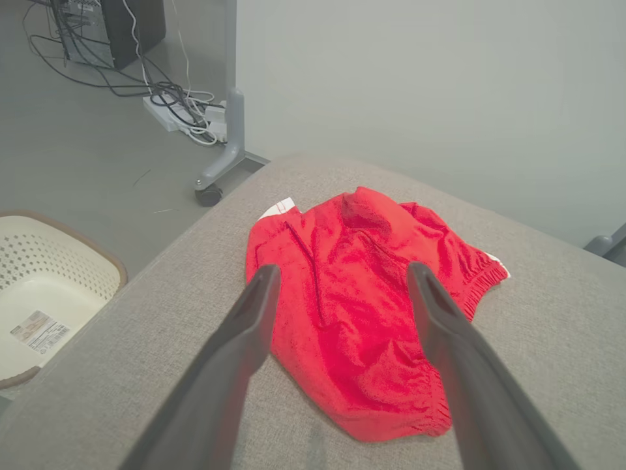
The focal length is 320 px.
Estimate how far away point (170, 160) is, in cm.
100.1
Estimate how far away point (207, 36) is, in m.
1.611
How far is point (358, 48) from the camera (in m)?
0.661
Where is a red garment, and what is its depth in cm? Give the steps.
Position in the image: (361, 307)
Edge pixels: (320, 407), (398, 203)
Apparent size = √((398 − 320)² + (407 − 203)²) = 218 px
Actual size ≈ 17.2 cm
Distance = focal length × actual size / apparent size = 320 × 17.2 / 218 = 25.2 cm
